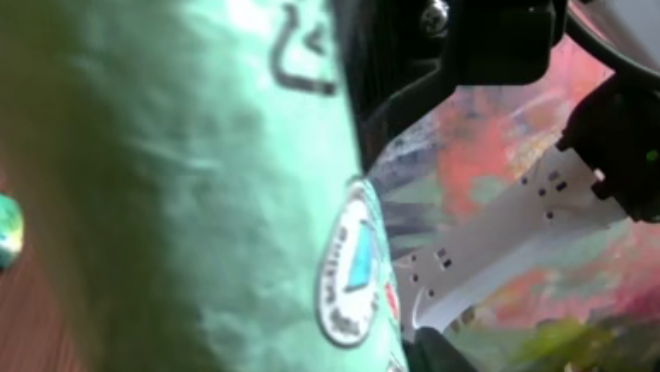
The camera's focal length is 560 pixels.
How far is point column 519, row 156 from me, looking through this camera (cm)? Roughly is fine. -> I'd estimate 111 centimetres.
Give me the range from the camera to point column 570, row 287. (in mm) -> About 1338 millimetres from the camera.
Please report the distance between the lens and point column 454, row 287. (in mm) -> It's 438 millimetres away.
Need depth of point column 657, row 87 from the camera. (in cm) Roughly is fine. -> Around 32 centimetres.
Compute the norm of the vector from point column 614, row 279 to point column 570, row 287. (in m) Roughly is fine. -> Looks like 0.10 metres.
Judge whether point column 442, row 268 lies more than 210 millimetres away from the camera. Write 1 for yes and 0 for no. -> 1
